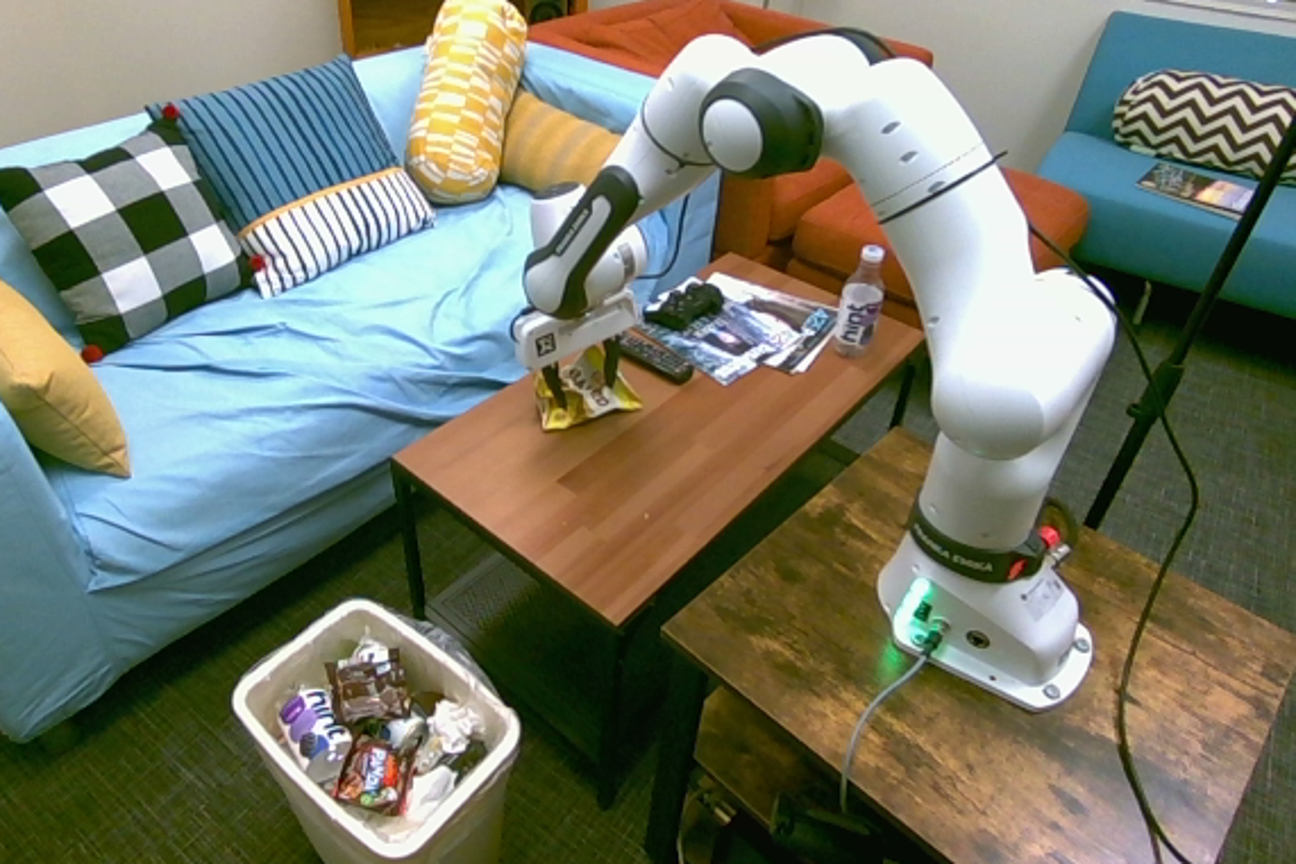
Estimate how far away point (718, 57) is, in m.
0.902
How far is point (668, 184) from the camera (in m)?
1.002
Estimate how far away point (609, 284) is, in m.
1.164
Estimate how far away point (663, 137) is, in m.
0.969
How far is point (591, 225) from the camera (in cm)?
105.1
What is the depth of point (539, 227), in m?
1.225
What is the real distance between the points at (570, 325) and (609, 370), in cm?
12.5
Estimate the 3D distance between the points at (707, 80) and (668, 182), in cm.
12.9
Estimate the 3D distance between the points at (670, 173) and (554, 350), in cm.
40.5
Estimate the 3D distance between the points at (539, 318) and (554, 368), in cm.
9.0
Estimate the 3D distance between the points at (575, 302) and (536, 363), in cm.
21.1
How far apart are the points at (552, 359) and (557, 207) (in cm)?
23.8
